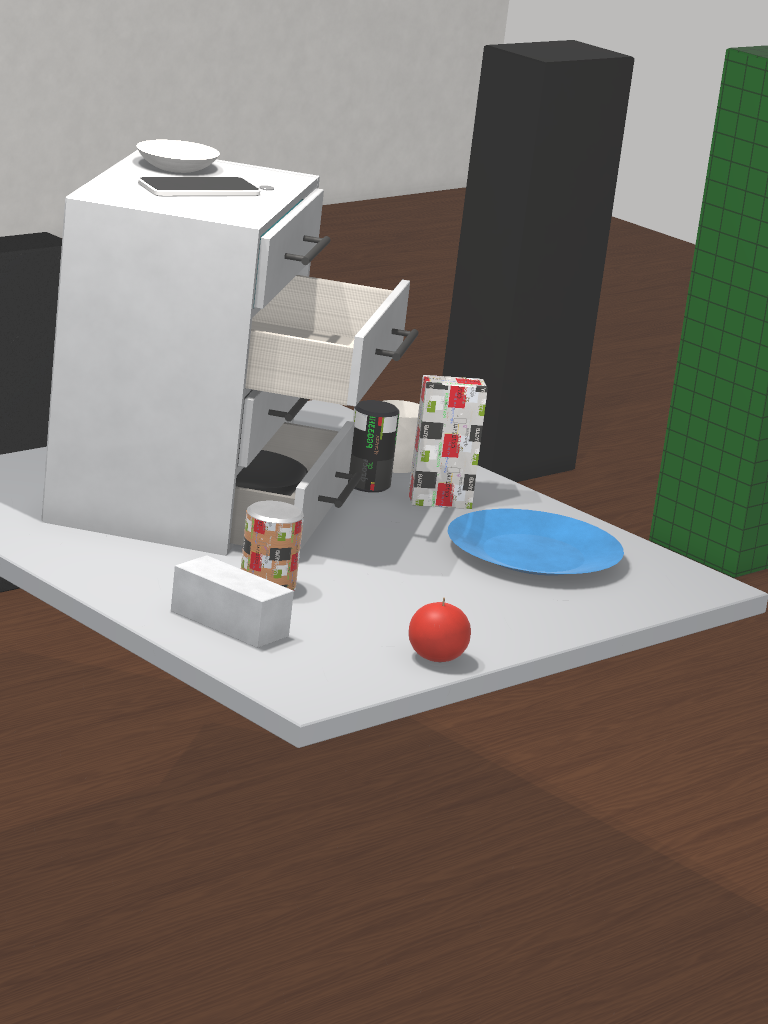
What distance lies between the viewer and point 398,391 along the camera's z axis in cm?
685.9

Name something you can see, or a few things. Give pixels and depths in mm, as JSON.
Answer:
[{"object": "can", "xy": [273, 542], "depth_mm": 3445}, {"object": "box", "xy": [447, 441], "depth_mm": 3841}]

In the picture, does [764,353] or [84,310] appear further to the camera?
[764,353]

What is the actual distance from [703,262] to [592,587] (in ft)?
7.43

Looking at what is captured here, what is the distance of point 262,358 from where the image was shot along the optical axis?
3520mm

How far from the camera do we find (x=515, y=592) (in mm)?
3593

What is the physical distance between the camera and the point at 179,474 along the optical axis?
3575 mm

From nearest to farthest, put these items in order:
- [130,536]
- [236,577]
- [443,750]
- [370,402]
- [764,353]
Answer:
[236,577] → [130,536] → [370,402] → [443,750] → [764,353]

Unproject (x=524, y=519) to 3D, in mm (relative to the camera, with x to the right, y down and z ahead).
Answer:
(200, 11, 3823)

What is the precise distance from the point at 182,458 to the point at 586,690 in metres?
1.80

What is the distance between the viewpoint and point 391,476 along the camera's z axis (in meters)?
3.92

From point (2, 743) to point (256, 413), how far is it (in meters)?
1.32

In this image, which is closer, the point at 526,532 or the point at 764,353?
the point at 526,532

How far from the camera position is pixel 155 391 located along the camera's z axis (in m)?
3.54

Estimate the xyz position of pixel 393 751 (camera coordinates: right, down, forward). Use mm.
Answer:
(17, 430, 4830)

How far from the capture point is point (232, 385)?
3520 millimetres

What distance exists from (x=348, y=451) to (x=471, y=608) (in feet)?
1.38

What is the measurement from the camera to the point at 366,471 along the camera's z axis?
388.6 cm
